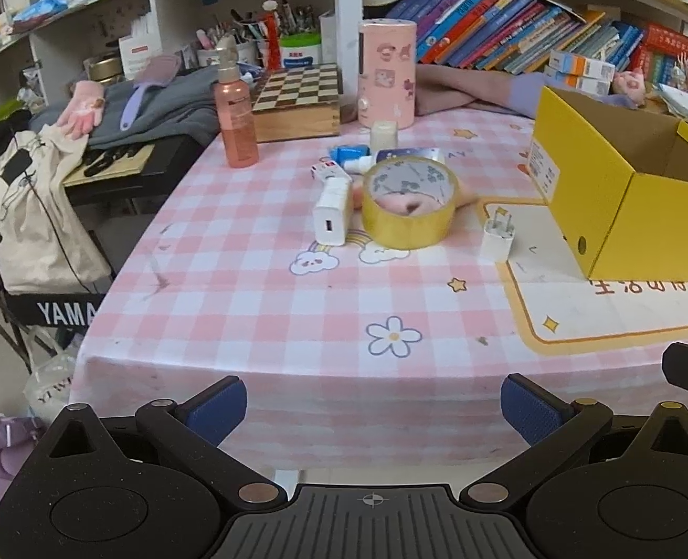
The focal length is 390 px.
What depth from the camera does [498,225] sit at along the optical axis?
335mm

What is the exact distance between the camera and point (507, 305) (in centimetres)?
30.3

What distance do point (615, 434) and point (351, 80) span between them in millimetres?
727

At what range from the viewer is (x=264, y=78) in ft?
2.19

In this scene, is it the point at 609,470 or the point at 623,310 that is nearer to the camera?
the point at 609,470

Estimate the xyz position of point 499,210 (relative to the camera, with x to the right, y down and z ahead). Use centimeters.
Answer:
(16.9, -7.6, 40.1)

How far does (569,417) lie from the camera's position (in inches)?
3.40

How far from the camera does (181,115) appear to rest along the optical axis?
550 mm

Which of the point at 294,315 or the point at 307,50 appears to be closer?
the point at 294,315

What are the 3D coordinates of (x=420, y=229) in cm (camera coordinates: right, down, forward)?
(6.7, -4.4, 33.9)

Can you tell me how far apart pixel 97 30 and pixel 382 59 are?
976 millimetres

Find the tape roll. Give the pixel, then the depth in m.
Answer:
(409, 201), 0.376 m

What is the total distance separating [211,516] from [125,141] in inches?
25.78

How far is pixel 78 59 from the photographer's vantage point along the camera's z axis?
82.0cm

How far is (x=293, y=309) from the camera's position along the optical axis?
312mm

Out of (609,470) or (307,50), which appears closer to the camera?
(609,470)

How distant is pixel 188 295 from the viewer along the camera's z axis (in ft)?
1.08

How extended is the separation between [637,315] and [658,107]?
63.3 centimetres
